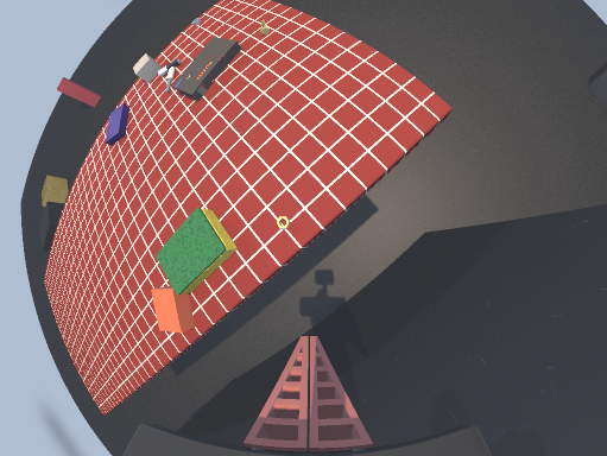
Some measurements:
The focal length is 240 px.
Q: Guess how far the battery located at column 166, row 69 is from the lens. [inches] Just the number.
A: 13
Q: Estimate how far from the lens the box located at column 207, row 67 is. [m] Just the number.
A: 0.29
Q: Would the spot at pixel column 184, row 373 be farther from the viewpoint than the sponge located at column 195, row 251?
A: yep
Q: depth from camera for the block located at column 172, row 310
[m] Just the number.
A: 0.27
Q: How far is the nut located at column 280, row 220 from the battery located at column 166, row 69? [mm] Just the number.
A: 387
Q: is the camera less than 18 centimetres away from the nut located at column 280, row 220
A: nope
